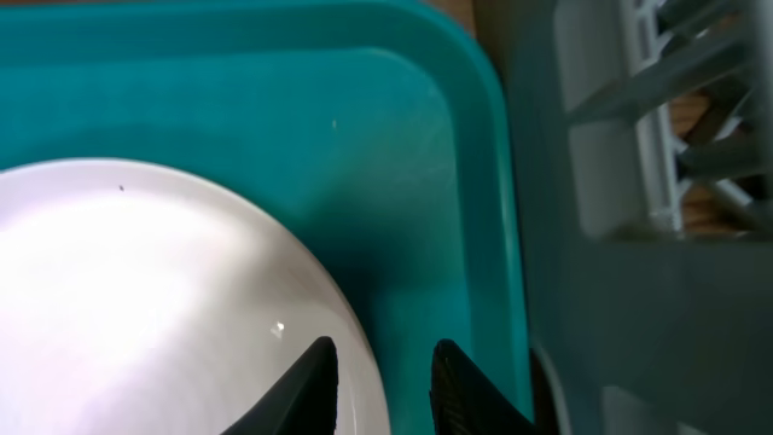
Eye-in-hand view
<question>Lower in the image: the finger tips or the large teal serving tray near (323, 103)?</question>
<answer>In the image, the finger tips appear lower than the large teal serving tray near (323, 103).</answer>
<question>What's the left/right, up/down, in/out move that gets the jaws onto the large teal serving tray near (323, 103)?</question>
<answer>0.9 inches to the left, 1.9 inches up and 3.3 inches forward, gripper frame.</answer>
